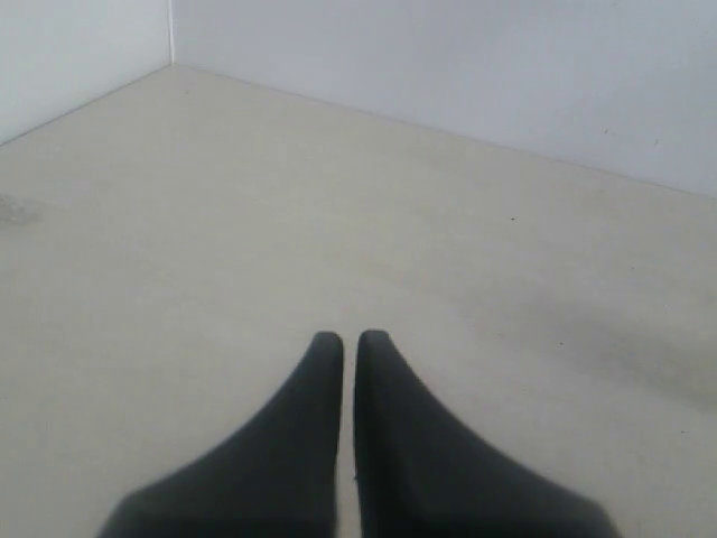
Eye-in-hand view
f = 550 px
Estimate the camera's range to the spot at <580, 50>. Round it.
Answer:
60 centimeters
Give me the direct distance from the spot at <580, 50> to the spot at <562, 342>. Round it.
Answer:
35 centimeters
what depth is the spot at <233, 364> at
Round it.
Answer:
35 centimeters
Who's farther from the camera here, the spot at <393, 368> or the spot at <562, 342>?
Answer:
the spot at <562, 342>
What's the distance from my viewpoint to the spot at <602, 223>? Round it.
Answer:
55 centimeters
